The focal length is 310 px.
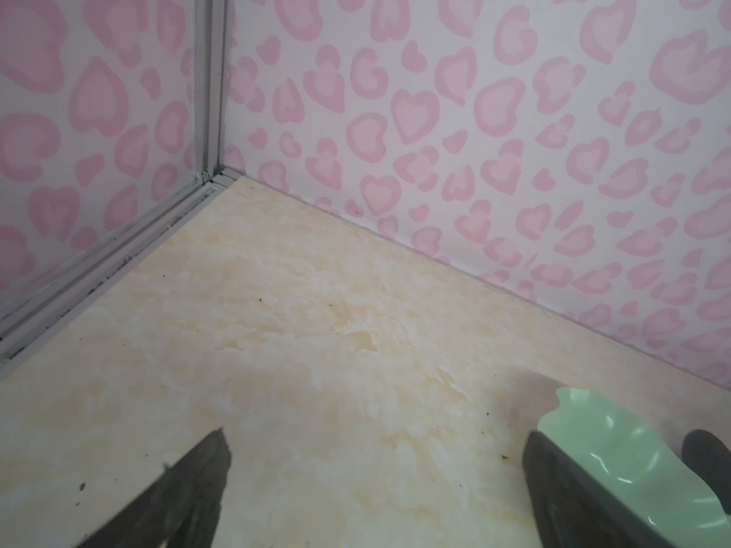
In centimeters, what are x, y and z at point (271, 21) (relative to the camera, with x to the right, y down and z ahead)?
(-12.9, -32.7, 42.8)

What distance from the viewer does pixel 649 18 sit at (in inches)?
14.13

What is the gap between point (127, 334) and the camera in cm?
29.0

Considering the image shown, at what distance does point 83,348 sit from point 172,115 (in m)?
0.32

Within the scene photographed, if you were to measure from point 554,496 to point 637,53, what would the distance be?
0.53 meters

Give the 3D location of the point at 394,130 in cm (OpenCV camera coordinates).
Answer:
(4.6, -21.0, 47.9)

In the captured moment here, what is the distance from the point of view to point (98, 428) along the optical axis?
0.780 feet

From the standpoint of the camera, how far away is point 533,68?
1.329ft

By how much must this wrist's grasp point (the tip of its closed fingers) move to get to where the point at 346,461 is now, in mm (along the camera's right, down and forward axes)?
(-19, 108, 186)

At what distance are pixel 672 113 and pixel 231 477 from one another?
2.139 feet

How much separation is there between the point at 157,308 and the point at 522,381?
1.500ft

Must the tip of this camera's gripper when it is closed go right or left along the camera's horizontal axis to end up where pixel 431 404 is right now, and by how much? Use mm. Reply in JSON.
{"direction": "right", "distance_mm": 74}

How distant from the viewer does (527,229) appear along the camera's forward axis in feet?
1.75

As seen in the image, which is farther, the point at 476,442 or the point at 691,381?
the point at 691,381

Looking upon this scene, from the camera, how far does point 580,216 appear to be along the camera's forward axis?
50.3 centimetres

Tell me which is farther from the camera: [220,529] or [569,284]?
[569,284]

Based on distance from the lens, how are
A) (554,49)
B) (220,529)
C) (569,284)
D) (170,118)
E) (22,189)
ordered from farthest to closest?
(569,284)
(170,118)
(554,49)
(22,189)
(220,529)

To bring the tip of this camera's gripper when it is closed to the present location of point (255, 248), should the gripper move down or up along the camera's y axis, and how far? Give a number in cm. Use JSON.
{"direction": "up", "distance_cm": 8.3}

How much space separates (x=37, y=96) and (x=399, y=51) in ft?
1.28

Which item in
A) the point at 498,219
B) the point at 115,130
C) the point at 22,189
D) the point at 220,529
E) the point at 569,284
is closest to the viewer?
the point at 220,529

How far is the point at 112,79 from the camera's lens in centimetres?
33.6

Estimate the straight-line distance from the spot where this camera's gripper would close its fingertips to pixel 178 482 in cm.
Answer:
5.1

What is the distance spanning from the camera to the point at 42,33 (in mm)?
263

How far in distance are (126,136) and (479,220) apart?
520mm

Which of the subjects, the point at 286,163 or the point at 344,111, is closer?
the point at 344,111

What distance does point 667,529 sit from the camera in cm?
32.2

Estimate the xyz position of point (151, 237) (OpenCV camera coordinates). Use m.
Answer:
(-0.267, -0.043, 0.393)
